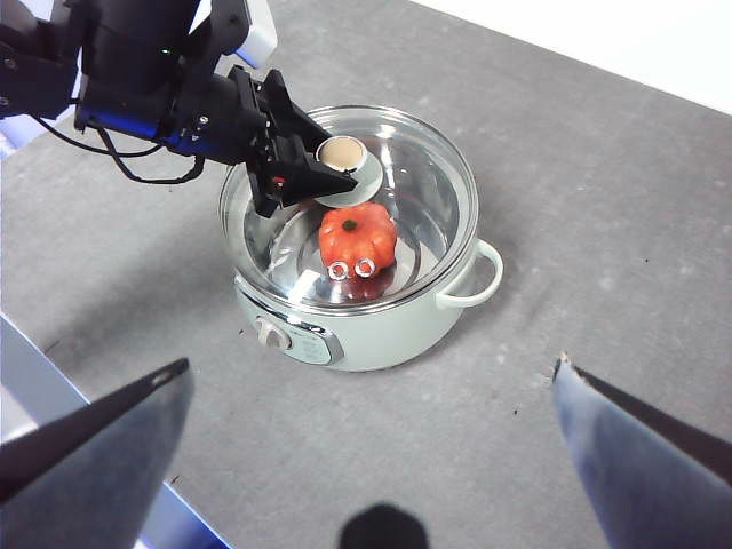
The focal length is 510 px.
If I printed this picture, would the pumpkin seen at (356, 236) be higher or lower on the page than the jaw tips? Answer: Higher
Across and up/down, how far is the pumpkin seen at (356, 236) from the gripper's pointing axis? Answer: Left: 1.7 cm / down: 7.3 cm
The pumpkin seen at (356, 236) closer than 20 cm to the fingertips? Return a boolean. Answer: False
